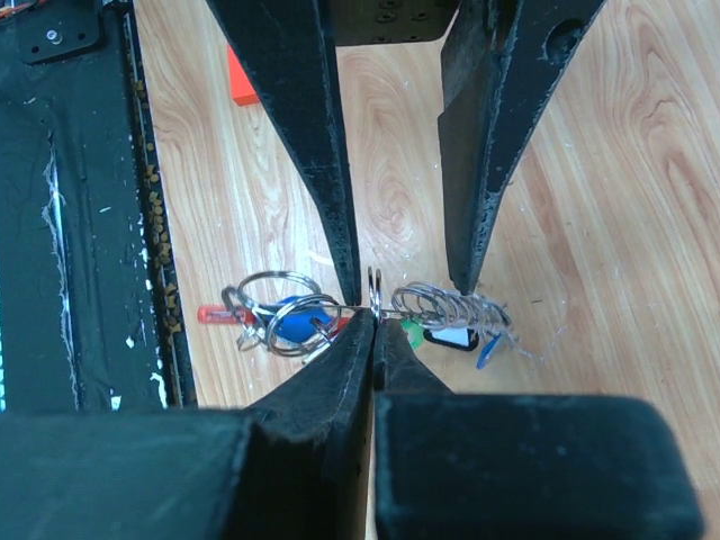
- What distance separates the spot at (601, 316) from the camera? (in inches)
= 11.9
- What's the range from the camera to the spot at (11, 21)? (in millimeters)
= 424
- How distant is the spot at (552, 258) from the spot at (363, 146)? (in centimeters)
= 15.6
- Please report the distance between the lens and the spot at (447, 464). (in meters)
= 0.031
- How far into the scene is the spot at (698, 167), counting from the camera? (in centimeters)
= 31.0
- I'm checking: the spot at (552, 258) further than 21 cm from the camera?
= yes
